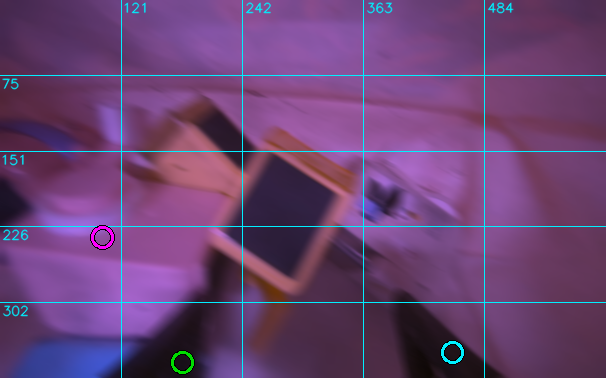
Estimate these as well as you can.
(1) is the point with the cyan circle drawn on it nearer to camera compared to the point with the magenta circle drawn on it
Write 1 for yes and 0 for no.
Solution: 1
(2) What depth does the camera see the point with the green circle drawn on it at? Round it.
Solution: around 8 cm
